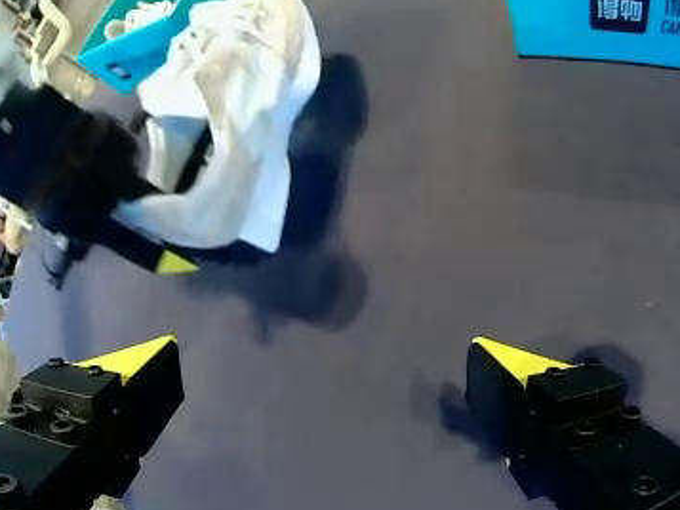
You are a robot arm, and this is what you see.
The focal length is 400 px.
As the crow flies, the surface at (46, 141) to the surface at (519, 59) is 16 inches.
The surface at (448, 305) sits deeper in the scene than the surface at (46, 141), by 6 inches.
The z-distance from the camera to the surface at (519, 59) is 13 inches.
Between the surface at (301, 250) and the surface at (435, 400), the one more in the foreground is the surface at (435, 400).
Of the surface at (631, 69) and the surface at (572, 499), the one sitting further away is the surface at (631, 69).
